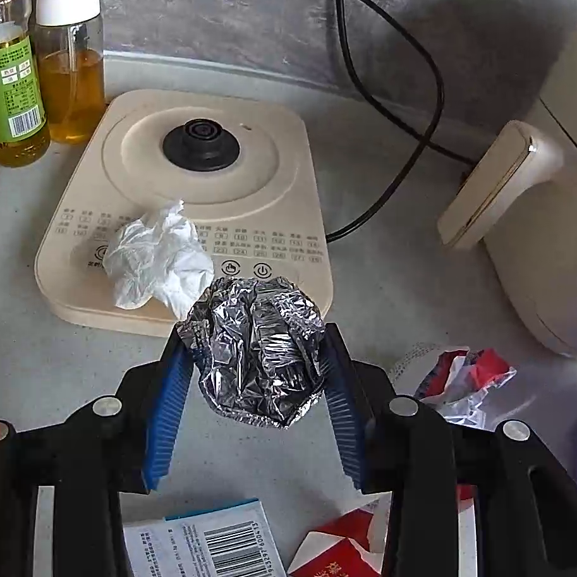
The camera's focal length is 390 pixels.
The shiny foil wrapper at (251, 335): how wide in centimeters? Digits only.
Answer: 3.9
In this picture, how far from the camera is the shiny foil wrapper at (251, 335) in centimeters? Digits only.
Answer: 11.5
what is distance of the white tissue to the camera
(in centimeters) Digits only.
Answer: 18.0
